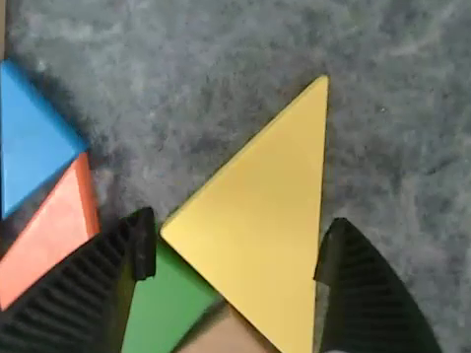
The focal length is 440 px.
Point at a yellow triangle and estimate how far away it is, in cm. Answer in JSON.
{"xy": [247, 230], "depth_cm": 13.6}
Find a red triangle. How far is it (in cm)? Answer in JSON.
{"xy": [64, 222], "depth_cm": 13.6}
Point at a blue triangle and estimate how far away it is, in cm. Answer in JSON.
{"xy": [39, 143], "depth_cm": 13.5}
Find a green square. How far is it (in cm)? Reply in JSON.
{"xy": [173, 299], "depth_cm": 14.5}
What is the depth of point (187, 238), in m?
0.137
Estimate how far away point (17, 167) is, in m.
0.136
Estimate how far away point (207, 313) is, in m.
0.154
